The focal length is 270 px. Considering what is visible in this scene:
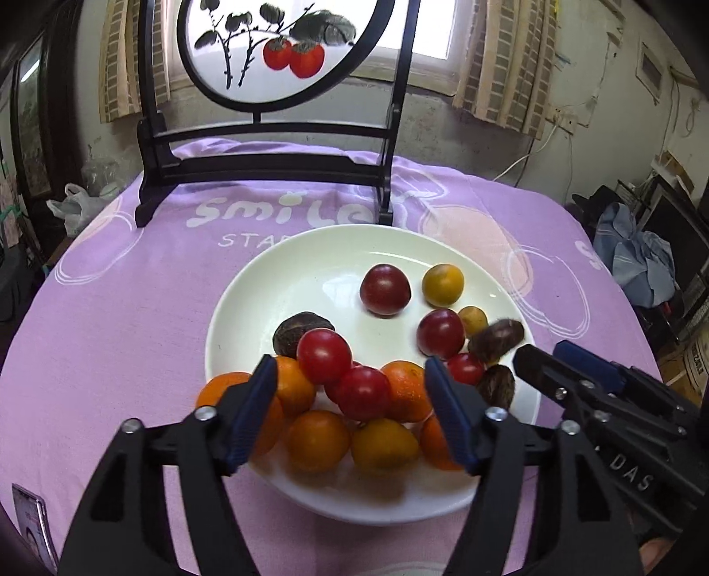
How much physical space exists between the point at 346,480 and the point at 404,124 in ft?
3.272

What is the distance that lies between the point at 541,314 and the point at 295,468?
28.2 cm

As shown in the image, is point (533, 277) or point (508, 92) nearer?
point (533, 277)

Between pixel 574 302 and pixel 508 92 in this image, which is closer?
pixel 574 302

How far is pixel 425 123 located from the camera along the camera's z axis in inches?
31.72

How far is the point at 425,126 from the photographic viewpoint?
31.97 inches

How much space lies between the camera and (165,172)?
1.037 ft

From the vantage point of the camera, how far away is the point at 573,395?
8.1 centimetres

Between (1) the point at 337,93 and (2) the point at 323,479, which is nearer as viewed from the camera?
(2) the point at 323,479

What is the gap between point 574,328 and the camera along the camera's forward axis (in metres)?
0.239

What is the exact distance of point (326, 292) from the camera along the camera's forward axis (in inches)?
9.45

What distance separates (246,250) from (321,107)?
2.550 feet

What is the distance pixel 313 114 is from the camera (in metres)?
0.793

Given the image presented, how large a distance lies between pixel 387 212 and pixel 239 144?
1.036ft

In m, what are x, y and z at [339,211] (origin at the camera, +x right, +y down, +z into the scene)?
(-0.014, -0.101, 0.332)

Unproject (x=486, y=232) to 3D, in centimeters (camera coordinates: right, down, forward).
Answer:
(18.2, -7.9, 32.8)

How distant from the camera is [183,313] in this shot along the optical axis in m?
0.211

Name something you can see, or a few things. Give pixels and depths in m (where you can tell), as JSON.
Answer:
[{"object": "white plate", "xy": [248, 310], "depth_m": 0.205}, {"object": "dark brown nut-like fruit", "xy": [290, 330], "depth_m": 0.178}, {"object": "purple cloth", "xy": [133, 310], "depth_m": 0.202}, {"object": "round painted screen", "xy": [284, 49]}, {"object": "yellow fruit", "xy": [443, 285], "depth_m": 0.225}, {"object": "dark red plum", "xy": [385, 289], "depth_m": 0.210}]
